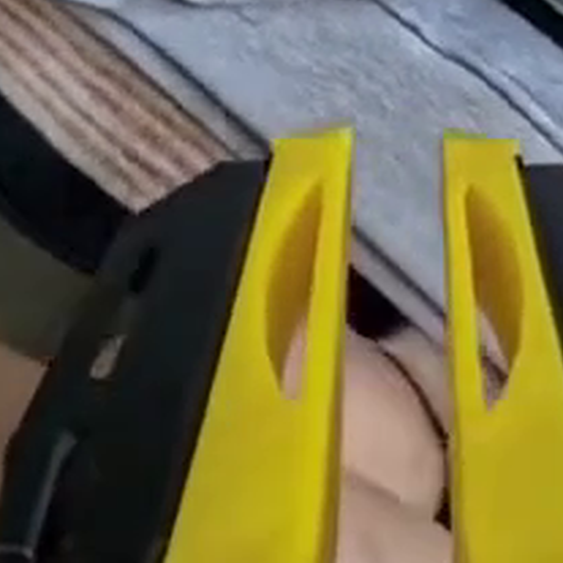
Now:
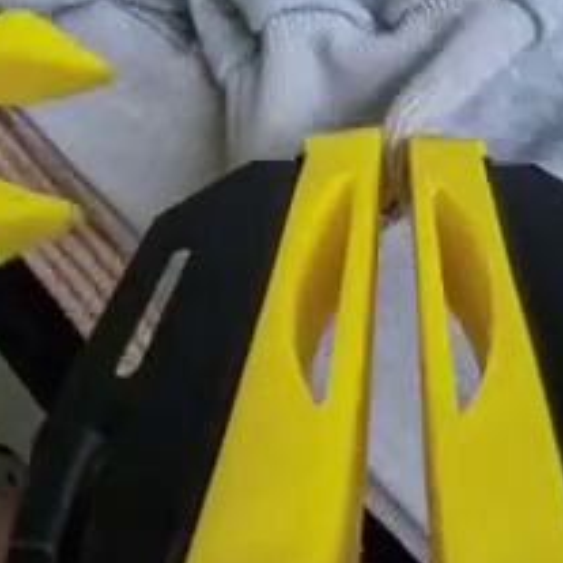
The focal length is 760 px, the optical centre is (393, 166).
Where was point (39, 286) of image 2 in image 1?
out of view
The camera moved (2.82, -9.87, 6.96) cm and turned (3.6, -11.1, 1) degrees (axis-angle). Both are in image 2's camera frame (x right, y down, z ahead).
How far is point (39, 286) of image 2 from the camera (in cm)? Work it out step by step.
In image 1: out of view, so can't triangulate
Depth: about 42.4 cm
